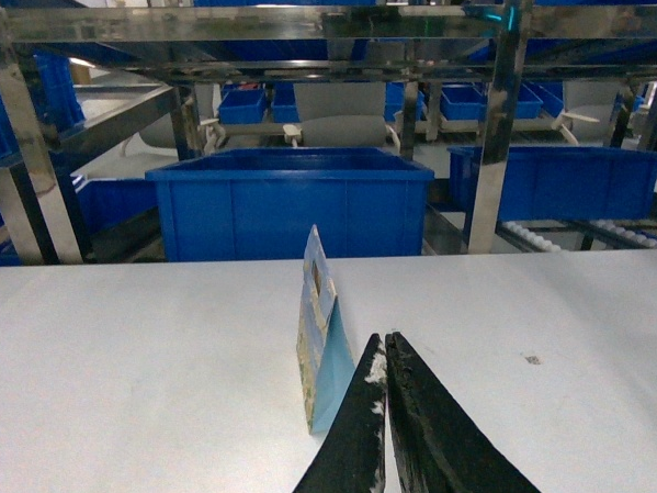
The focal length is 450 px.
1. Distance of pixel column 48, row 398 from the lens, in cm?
About 44.7cm
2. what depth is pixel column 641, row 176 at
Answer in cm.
About 103.8cm
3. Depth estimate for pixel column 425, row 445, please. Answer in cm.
About 7.1cm
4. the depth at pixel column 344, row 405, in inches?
About 3.0in
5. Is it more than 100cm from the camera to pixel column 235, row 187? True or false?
False
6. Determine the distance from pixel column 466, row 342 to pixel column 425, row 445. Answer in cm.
About 46.9cm
